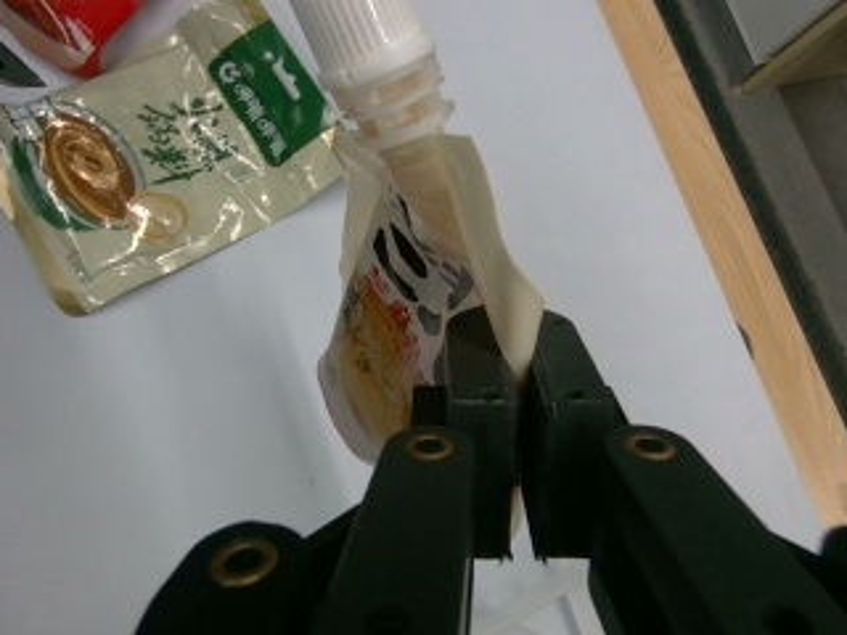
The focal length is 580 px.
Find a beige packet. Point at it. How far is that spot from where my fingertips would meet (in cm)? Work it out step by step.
Where the fingertips would meet: pixel (499, 350), depth ≈ 11.2 cm
Beige packet: pixel (149, 165), depth ≈ 30.4 cm
Forward = object depth - fingertip depth = 30.4 - 11.2 = 19.2 cm
Right of the fingertips ≈ -17.1 cm
Down from the fingertips ≈ -8.7 cm
Straight-line distance = √(forward² + right² + down²) = √(19.2² + (-17.1)² + (-8.7)²) = 27.1 cm
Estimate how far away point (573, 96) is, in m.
0.43
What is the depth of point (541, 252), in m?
0.39
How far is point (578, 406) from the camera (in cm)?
7.6
